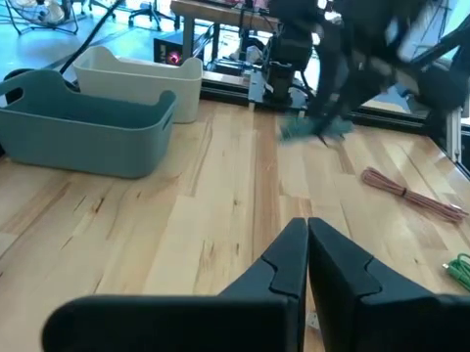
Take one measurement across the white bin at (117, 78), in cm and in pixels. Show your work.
Actual span ≈ 18.0 cm
Opposite edges: (78, 77), (199, 92)
Span in pixels = sqrt((199 - 78)^2 + (92 - 77)^2) = 122 px
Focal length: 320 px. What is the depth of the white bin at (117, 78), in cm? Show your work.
Distance = focal length * actual span / span in pixels = 320 * 18.0 / 122 = 47.2 cm
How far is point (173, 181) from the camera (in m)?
0.429
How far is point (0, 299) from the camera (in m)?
0.259
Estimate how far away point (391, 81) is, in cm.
27.1
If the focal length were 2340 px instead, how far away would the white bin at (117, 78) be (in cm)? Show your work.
Distance = focal length * actual span / span in pixels = 2340 * 18.0 / 122 = 345.2 cm
